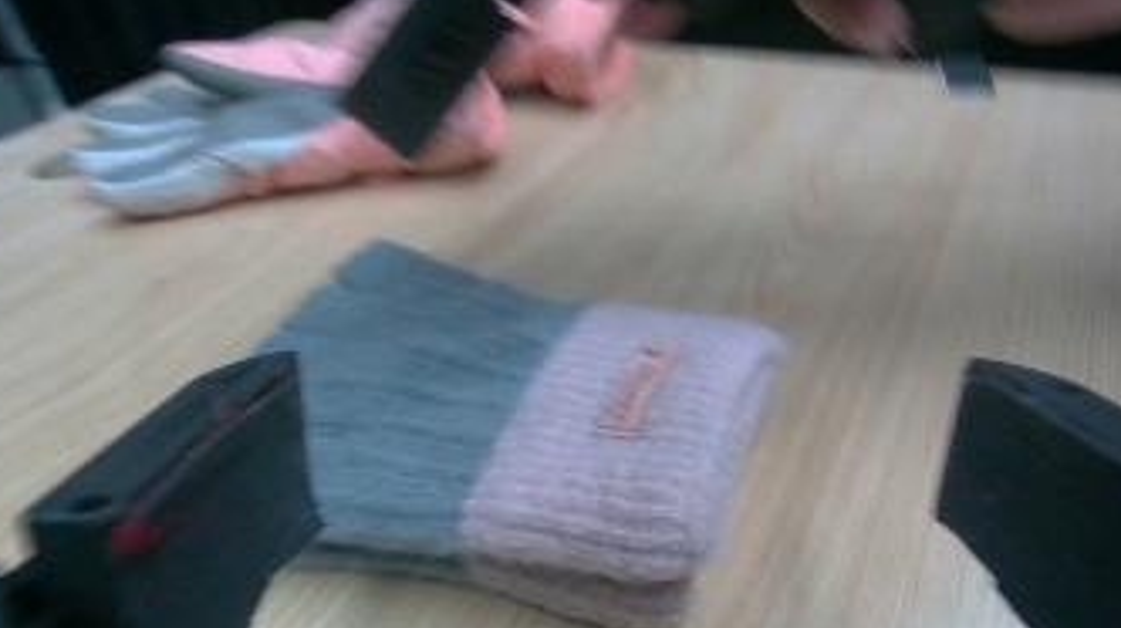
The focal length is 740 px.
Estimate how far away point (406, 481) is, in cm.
18.2
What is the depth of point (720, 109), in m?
0.376
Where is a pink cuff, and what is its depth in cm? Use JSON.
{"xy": [619, 450], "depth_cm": 15.9}
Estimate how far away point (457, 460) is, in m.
0.184
